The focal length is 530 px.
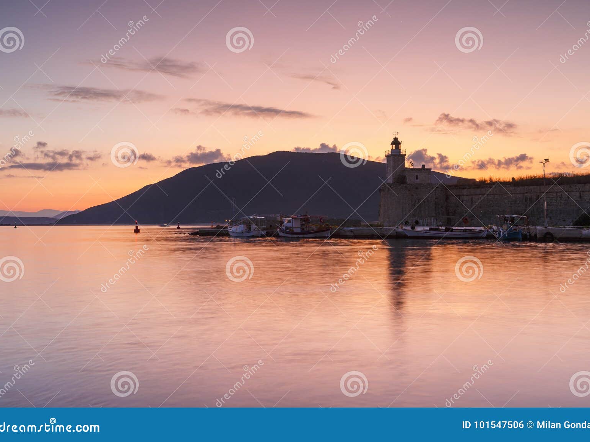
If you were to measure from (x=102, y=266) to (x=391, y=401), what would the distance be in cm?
2601

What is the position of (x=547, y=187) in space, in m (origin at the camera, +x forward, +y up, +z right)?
(56.36, 3.54, 26.86)

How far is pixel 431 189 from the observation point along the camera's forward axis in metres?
65.0

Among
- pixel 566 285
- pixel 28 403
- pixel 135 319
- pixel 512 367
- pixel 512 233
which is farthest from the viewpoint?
pixel 512 233

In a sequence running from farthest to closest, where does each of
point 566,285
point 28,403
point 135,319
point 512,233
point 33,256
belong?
point 512,233 → point 33,256 → point 566,285 → point 135,319 → point 28,403

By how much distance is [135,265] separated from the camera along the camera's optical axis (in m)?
29.5

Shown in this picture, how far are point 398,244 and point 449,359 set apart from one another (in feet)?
132

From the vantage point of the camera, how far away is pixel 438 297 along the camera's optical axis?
15.3 meters

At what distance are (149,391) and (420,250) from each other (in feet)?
111

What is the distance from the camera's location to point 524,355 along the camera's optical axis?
8556mm

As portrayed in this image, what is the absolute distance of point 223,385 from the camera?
711 centimetres

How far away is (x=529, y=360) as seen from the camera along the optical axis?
27.0 ft

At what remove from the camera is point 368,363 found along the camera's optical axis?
26.6 feet

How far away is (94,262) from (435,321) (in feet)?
87.3

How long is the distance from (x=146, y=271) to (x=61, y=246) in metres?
36.5

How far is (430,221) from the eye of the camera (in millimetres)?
65309

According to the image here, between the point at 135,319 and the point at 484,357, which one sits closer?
the point at 484,357

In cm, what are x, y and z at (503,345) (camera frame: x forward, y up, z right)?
(929, -218, 365)

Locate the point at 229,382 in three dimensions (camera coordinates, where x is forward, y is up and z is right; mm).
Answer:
(7218, -2205, -894)

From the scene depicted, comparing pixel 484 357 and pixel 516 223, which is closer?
pixel 484 357

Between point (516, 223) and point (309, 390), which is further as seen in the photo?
point (516, 223)

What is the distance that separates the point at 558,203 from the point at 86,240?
5966 centimetres

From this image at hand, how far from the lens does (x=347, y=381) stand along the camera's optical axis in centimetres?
719
